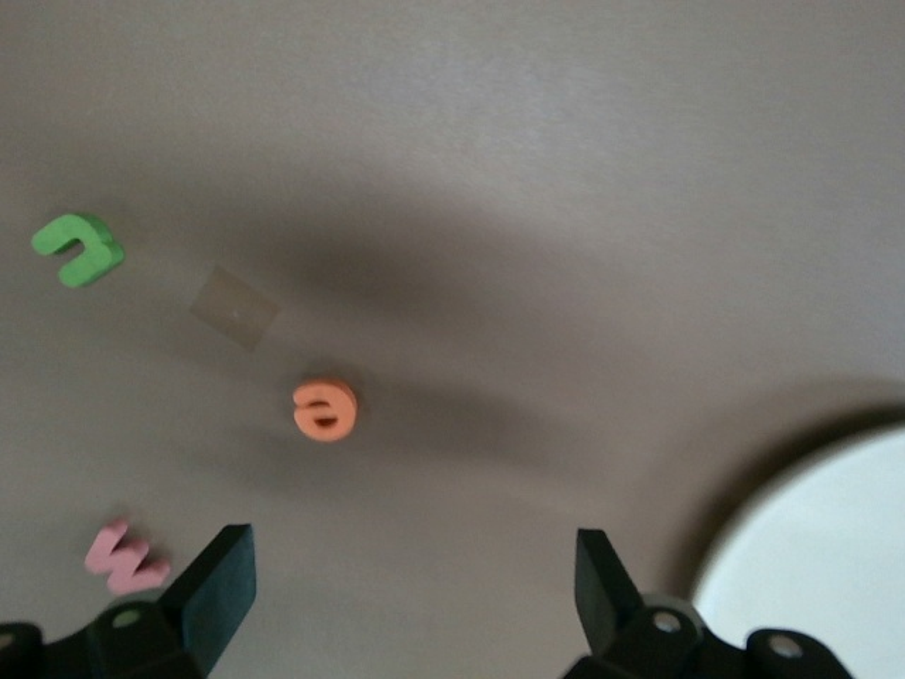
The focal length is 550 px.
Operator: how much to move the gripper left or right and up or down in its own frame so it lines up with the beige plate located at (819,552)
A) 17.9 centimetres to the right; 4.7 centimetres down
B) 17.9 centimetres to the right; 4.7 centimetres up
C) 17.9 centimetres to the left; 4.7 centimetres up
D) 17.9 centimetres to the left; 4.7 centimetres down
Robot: A
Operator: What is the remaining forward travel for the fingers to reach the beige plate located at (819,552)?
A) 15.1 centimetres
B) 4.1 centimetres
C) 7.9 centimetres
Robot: C
